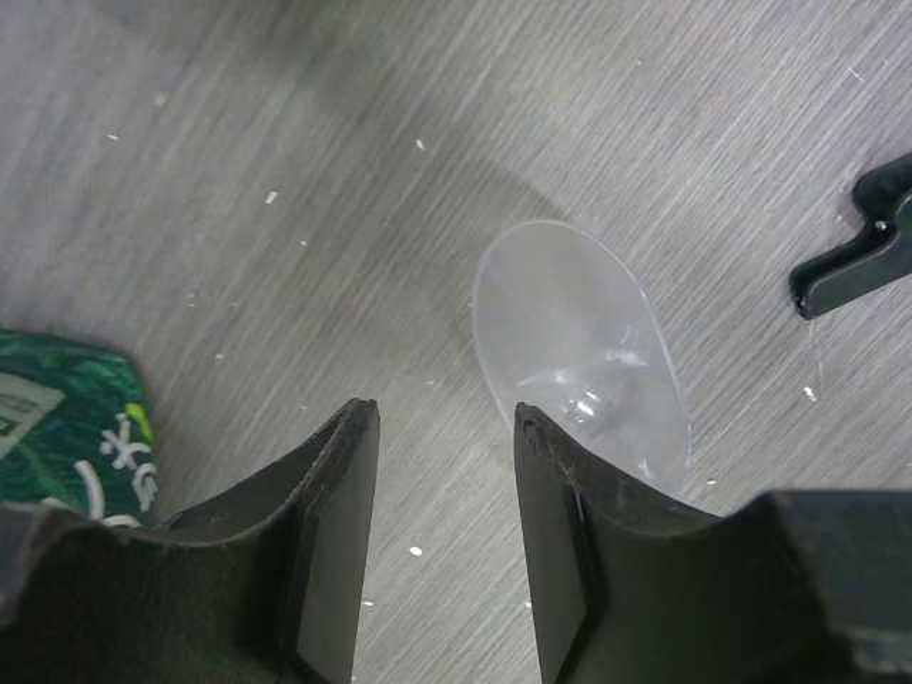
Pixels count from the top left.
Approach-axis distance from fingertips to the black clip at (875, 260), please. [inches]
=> Approximately 3.1 in
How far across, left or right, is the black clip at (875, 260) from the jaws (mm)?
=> Right: 164 mm
